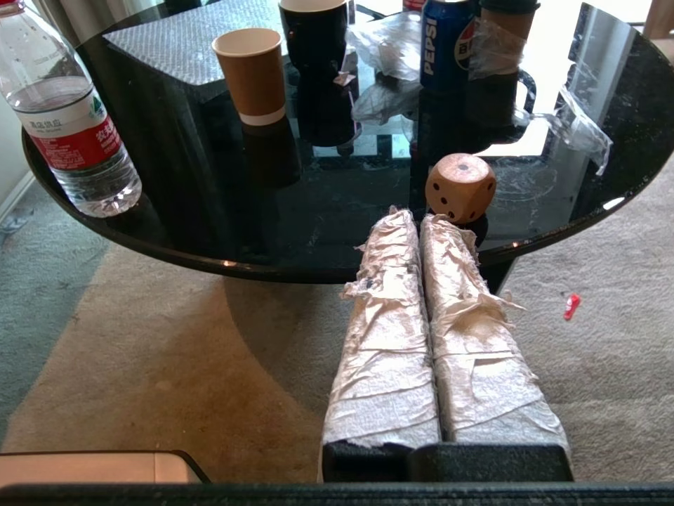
Along the camera's viewing axis, the spot at (302, 358) is 86.1 centimetres out.
From the viewpoint of this photo, the spot at (142, 379) is 86.6 centimetres away.
The spot at (206, 37) lies at roughly 79.7 centimetres from the camera.
The range from the camera to the spot at (186, 298) is 99.3 centimetres.
Relative to the camera, the spot at (554, 44) is deeper than the spot at (127, 197) by 22.9 centimetres.
The scene depth at the spot at (560, 297) is 89.7 centimetres.
The distance separating the spot at (206, 37) and the spot at (186, 298) is roughly 51.5 centimetres.
